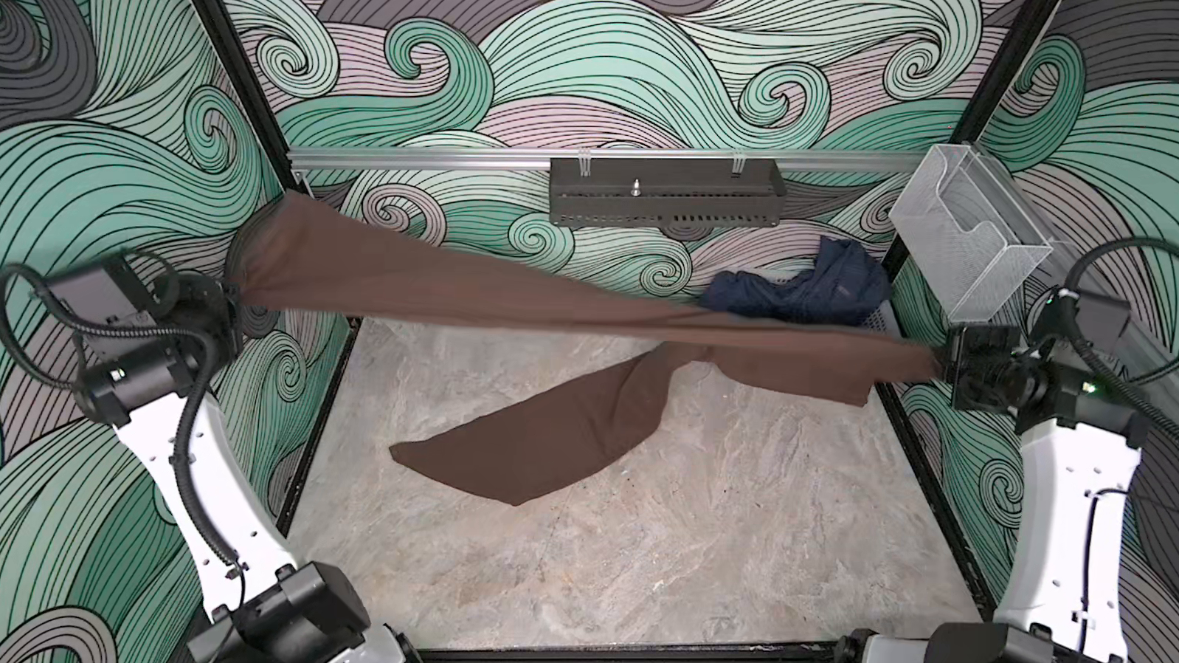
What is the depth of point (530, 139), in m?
0.984
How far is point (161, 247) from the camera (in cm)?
72.3
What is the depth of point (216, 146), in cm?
83.2
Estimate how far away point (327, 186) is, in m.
1.040
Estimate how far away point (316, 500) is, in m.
0.951
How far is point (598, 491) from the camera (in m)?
0.961
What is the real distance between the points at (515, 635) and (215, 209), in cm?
79.6
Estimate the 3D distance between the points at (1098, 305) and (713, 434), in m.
0.635
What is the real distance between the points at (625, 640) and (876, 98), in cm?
98.0
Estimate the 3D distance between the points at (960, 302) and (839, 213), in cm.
35.2
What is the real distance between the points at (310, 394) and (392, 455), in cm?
25.6
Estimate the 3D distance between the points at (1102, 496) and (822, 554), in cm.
52.3
